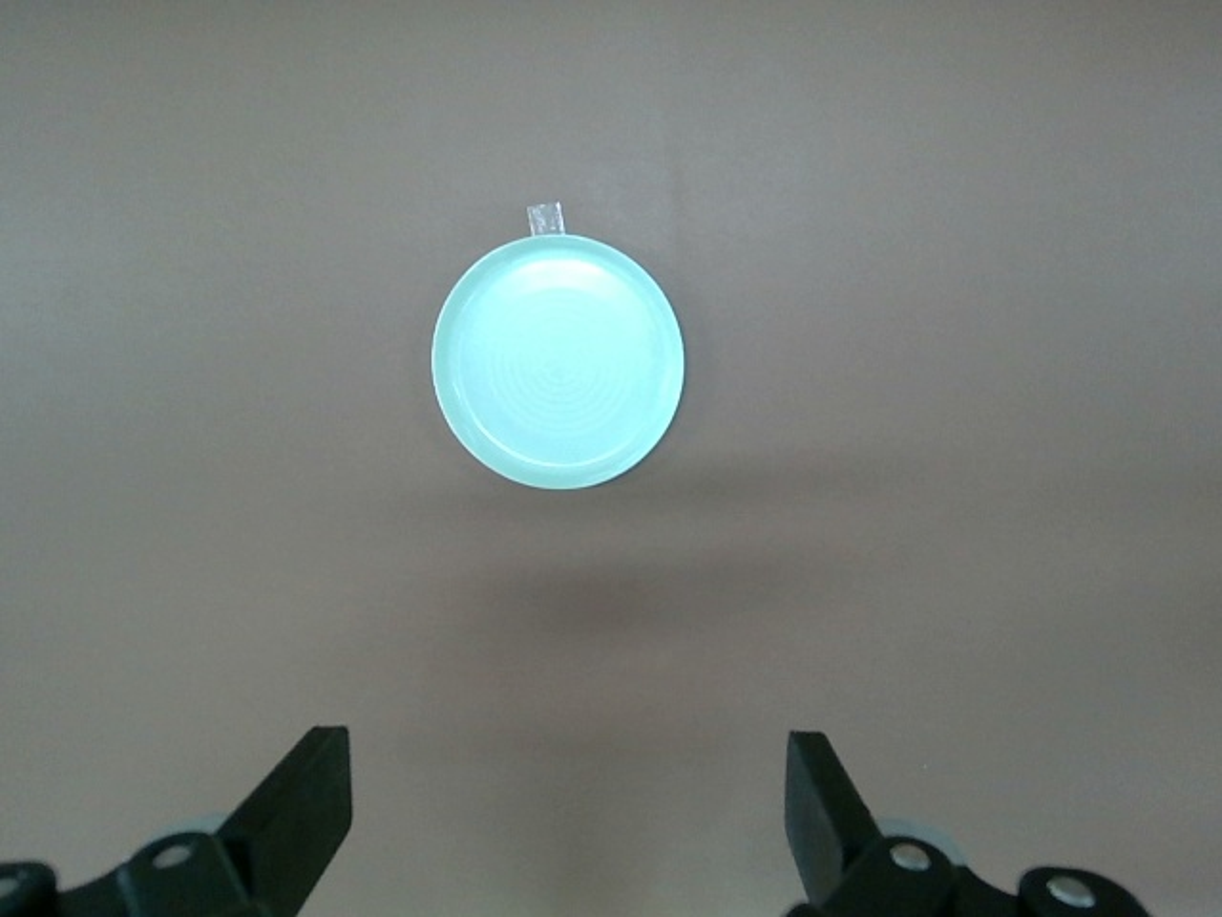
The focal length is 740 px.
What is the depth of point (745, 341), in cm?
54.9
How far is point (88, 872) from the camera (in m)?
0.65
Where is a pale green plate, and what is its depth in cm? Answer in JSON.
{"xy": [558, 365], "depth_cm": 55.5}
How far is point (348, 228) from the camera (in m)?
0.54
